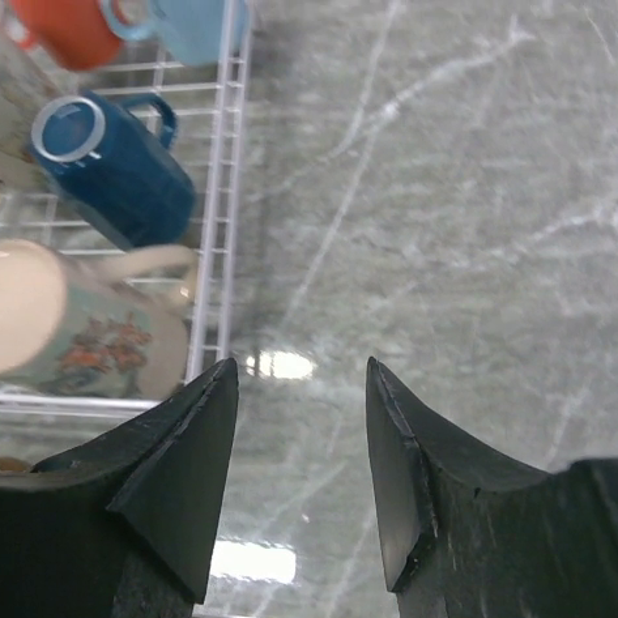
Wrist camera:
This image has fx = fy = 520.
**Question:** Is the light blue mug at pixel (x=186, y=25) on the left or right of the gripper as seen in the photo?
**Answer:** Left

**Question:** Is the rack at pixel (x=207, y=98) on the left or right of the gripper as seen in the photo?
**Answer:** Left

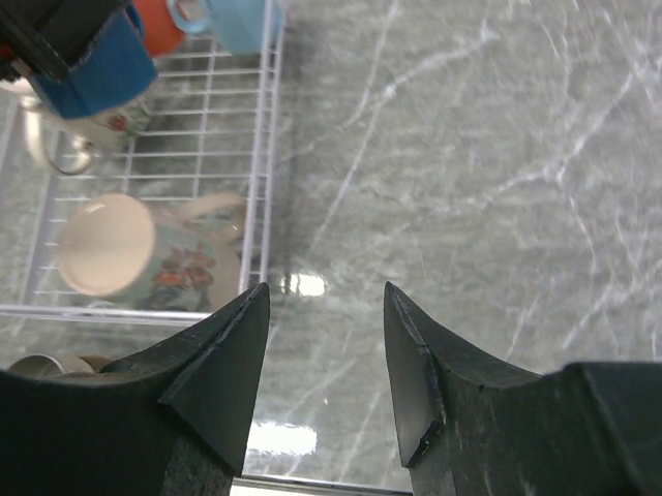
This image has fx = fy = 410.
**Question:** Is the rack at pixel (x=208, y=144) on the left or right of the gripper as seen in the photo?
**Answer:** Left

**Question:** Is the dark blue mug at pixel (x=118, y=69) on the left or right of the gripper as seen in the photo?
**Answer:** Left

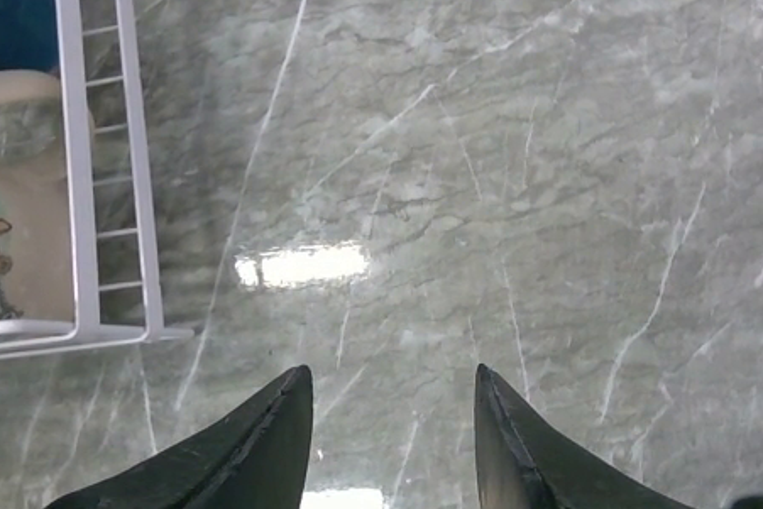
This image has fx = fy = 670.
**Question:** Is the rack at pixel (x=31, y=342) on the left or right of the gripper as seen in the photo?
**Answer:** Left

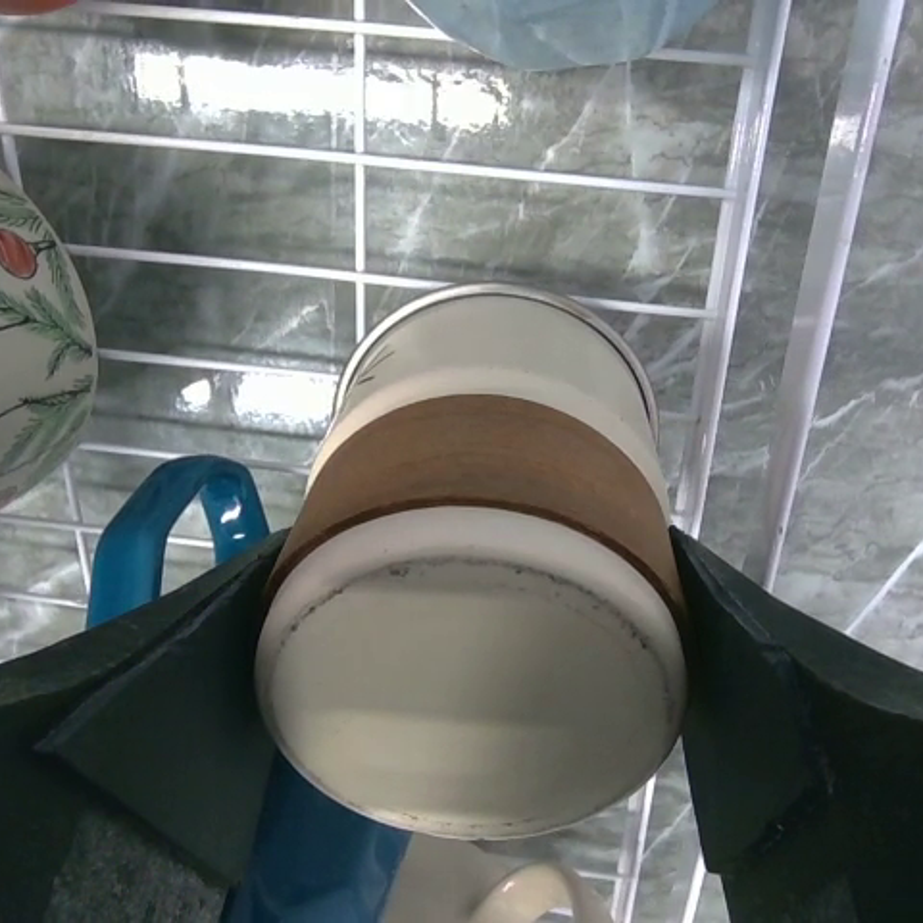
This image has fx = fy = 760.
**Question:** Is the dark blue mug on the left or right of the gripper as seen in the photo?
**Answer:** Left

